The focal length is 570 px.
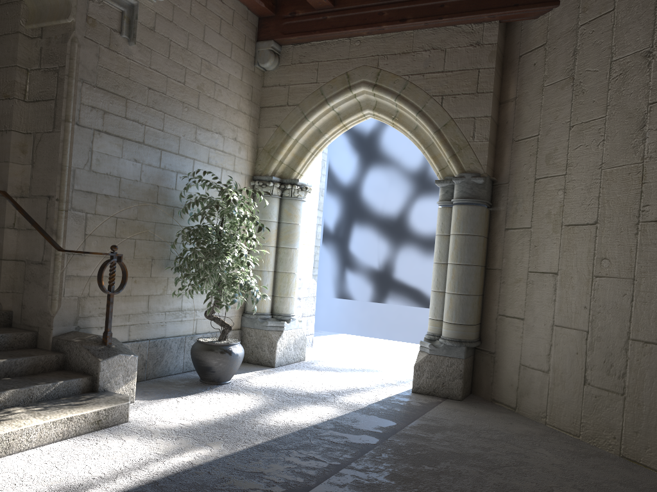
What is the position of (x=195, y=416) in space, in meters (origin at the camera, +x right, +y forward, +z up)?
(-0.80, 3.40, -0.86)

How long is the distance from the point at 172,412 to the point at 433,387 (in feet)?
6.74

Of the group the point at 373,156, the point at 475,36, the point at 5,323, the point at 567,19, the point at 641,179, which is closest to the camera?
the point at 641,179

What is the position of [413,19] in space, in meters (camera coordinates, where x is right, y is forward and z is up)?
(0.67, 4.51, 2.01)

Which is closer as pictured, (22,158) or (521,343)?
(22,158)

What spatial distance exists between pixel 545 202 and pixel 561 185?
19 cm

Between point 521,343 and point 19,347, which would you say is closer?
point 19,347

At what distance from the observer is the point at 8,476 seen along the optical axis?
2319 mm

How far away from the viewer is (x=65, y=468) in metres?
2.45

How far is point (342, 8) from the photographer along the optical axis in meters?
4.79

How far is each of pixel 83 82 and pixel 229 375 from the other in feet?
7.36

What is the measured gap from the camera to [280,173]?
532 centimetres

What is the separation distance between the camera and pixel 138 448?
2763 mm

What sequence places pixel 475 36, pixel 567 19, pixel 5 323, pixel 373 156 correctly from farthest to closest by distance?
pixel 373 156
pixel 475 36
pixel 567 19
pixel 5 323

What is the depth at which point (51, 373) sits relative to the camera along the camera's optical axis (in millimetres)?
3293

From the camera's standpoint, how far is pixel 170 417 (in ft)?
10.9

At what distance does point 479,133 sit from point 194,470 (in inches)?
127

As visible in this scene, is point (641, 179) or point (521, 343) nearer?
point (641, 179)

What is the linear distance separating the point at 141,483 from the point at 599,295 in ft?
9.17

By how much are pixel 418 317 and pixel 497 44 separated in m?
7.04

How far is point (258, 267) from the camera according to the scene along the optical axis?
523 centimetres

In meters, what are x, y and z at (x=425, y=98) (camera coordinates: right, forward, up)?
(0.79, 4.59, 1.41)

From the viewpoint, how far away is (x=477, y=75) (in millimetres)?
4412
